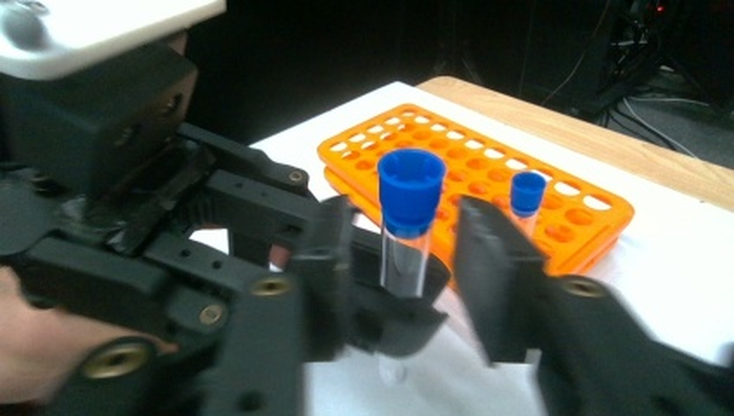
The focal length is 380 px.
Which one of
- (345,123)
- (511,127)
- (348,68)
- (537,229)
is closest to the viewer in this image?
(537,229)

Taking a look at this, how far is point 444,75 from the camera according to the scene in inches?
60.63

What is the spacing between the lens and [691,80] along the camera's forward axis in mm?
1459

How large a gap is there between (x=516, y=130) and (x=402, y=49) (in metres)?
1.085

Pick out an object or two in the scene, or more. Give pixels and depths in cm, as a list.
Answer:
- tube [407, 229]: 9.2 cm

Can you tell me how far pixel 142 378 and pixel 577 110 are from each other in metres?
1.703

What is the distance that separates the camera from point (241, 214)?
121 millimetres

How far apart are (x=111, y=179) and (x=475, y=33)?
158.4 cm

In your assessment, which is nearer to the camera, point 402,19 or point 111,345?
point 111,345

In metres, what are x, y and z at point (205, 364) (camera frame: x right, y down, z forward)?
(-0.035, 0.034, 0.081)

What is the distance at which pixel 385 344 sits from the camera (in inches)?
3.67

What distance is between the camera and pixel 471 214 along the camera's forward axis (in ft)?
0.384

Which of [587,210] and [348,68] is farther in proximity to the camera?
[348,68]

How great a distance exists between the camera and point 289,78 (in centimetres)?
109.1

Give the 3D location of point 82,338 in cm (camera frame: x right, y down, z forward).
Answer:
(-7.3, 3.4, 9.6)

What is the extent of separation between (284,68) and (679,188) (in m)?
0.960

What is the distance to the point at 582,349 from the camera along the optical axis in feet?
0.236

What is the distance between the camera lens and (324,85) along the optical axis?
1202mm
